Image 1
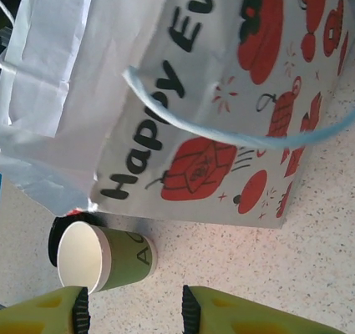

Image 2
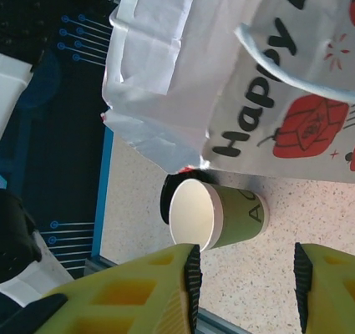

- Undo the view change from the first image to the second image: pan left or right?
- right
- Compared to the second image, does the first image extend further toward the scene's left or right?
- right
